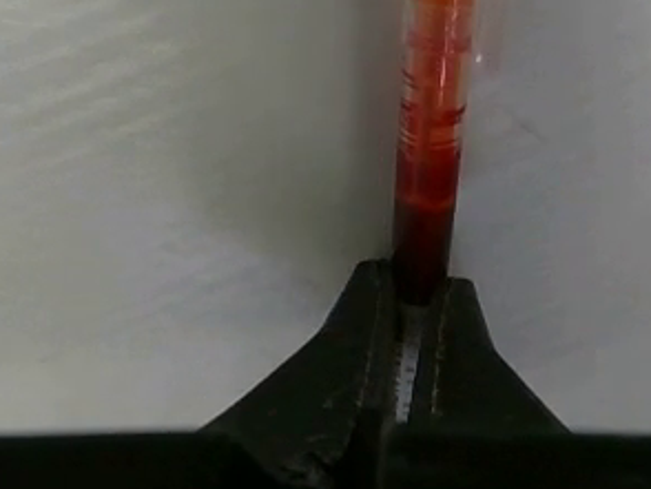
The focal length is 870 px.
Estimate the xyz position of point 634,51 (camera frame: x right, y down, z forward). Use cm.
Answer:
(4.9, -3.0, 13.1)

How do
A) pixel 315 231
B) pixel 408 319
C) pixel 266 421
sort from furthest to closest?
pixel 315 231 → pixel 408 319 → pixel 266 421

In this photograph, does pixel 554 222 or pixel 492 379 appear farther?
pixel 554 222

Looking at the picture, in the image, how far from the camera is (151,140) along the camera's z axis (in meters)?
0.137

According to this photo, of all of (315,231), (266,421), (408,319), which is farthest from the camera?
(315,231)

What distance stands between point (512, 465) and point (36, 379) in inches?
5.53

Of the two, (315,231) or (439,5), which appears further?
(315,231)

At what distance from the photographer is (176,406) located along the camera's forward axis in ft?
0.546

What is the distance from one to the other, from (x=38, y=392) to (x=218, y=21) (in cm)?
7.7

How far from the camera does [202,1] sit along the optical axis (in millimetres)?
125

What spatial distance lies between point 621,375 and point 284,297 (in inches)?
2.73

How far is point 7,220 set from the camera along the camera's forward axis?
0.470ft

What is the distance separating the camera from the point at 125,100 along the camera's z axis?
13.3 centimetres

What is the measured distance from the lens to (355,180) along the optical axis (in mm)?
142

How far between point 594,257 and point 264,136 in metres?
0.063

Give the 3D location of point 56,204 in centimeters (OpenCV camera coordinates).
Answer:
(-4.1, -0.6, 14.2)

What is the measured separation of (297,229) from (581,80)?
0.052m

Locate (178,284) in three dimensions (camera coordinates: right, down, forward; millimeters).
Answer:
(-24, 6, 151)

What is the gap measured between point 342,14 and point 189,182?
0.036 metres

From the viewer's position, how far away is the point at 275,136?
0.449ft

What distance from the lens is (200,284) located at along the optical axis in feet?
0.498

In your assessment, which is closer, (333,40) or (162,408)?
(333,40)

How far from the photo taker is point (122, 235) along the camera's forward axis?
146 millimetres
